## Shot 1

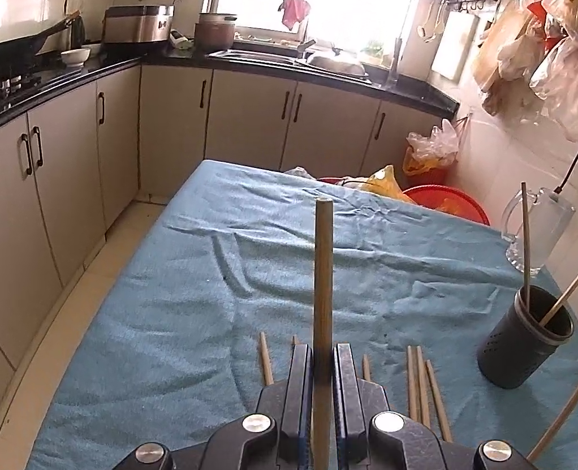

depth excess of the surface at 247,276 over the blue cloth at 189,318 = 66 mm.
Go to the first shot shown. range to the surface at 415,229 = 570 mm.
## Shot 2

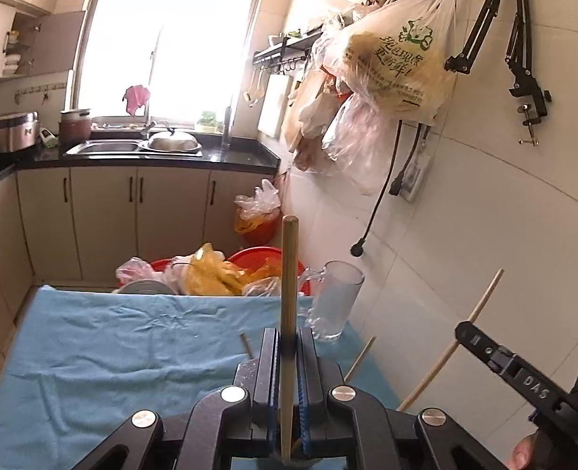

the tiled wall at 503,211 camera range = 406 mm.
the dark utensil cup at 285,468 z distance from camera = 254 mm.
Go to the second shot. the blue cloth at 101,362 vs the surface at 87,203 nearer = The blue cloth at 101,362.
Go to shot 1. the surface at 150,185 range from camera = 1715 mm.
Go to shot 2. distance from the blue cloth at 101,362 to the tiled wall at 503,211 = 729 mm.
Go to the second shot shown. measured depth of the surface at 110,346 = 409 mm.
